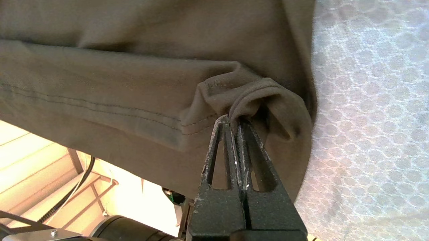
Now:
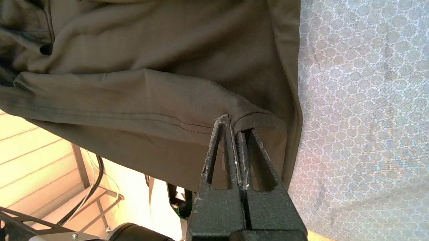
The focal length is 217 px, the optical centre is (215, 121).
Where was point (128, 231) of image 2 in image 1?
[115, 224]
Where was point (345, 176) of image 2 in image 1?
[371, 185]
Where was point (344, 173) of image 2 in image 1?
[371, 181]
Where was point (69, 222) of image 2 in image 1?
[63, 208]
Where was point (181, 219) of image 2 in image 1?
[175, 205]
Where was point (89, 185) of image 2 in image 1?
[82, 171]
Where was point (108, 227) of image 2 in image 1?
[104, 211]
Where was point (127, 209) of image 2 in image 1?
[121, 194]
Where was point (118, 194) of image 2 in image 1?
[112, 180]
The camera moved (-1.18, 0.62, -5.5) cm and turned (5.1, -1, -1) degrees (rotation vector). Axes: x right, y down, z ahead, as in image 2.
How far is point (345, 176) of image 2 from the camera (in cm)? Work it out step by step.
In image 1: (371, 185)
Lens distortion: small
With the camera's turn undone = (371, 185) rotated by (-5.1, 1, 1) degrees = (381, 211)
Shift in x = 381 - 345 = 36 px
Pixels from centre = 381 - 215 = 166 px
Depth = (focal length * move right - pixels from centre * move ahead) / shift = (217 * (-1.18) - 166 * (-5.5)) / 36 = (-256.06 - (-913)) / 36 = 656.94 / 36 = 18.2 cm
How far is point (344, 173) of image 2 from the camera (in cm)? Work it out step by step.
In image 1: (371, 181)
Lens distortion: small
With the camera's turn undone = (371, 181) rotated by (-5.1, 1, 1) degrees = (380, 206)
Shift in x = 380 - 344 = 36 px
Pixels from centre = 380 - 215 = 165 px
Depth = (focal length * move right - pixels from centre * move ahead) / shift = (217 * (-1.18) - 165 * (-5.5)) / 36 = (-256.06 - (-907.5)) / 36 = 651.44 / 36 = 18.1 cm
